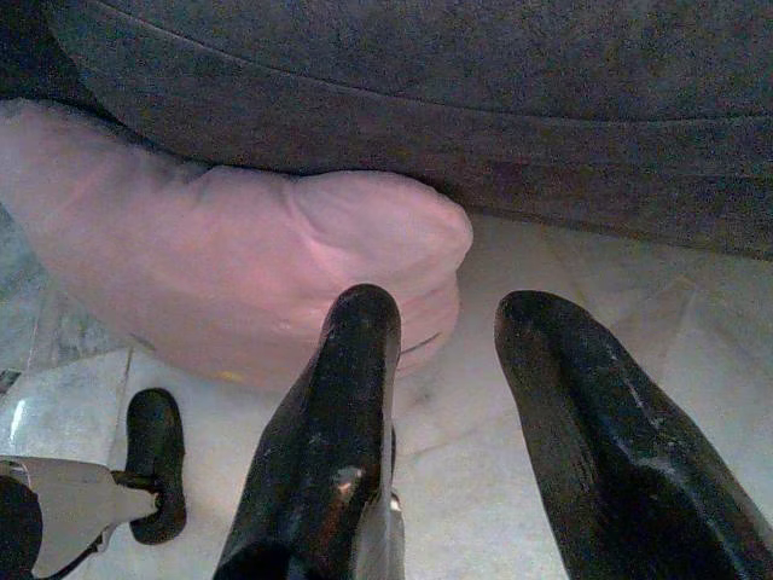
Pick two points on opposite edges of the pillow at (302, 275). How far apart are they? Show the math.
Actual size ≈ 41.4 cm
Endpoints: (13, 215), (458, 308)
Apparent size = sqrt((458 - 13)^2 + (308 - 215)^2) = 455 px
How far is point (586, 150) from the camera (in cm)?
28.2
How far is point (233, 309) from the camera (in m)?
0.407
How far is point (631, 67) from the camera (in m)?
0.240
